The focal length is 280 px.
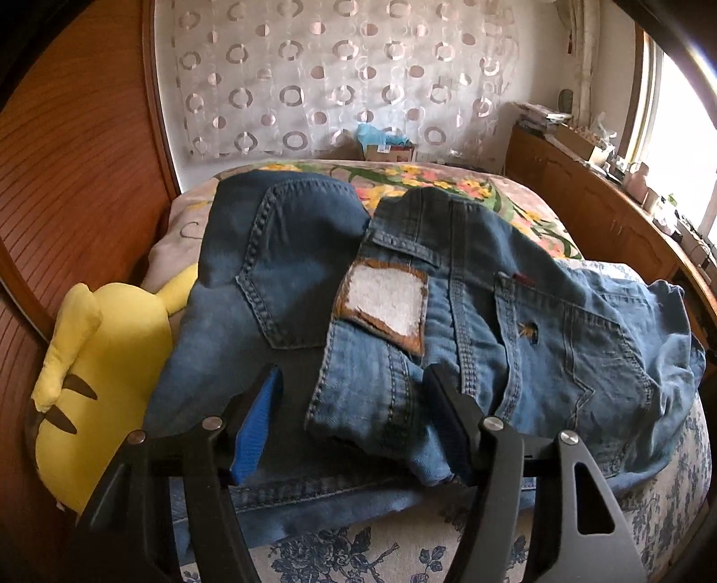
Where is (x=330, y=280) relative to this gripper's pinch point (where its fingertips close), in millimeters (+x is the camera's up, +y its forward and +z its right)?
(48, 41, -12)

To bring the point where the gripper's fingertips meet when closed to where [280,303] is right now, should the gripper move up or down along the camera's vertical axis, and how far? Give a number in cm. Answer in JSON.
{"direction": "up", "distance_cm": 3.4}

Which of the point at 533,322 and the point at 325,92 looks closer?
the point at 533,322

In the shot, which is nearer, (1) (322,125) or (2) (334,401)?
(2) (334,401)

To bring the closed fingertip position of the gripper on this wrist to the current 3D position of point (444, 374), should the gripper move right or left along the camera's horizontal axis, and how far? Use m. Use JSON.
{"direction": "right", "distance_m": 0.035}

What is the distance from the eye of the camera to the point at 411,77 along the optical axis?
1183mm

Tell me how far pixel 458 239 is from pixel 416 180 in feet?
2.869

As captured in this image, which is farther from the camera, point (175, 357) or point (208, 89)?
point (208, 89)

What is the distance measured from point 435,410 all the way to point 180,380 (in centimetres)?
11.8

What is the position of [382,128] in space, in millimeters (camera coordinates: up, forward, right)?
(1046, 1434, 186)

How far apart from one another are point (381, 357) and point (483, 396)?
0.057m

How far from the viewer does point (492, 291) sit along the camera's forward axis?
0.162 m

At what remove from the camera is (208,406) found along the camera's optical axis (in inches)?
4.22

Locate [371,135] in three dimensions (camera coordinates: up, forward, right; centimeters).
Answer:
(96.7, 140.1, 11.6)

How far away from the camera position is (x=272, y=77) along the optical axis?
3.653 feet

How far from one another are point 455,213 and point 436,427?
0.473 feet

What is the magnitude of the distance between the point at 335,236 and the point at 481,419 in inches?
5.78

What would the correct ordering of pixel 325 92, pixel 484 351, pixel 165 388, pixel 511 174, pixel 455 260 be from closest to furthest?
pixel 165 388 → pixel 484 351 → pixel 455 260 → pixel 325 92 → pixel 511 174

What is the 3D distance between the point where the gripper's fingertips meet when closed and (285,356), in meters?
0.034

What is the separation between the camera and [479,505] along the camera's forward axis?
44mm

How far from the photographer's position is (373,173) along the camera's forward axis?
0.937 m

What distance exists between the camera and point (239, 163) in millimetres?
1488

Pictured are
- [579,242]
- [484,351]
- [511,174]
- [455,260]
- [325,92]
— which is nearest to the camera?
[484,351]

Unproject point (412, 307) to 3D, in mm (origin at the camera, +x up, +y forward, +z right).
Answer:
(-3, 144, 32)

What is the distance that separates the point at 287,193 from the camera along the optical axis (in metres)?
0.183

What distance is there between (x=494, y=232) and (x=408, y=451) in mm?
153

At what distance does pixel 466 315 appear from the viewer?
0.150 metres
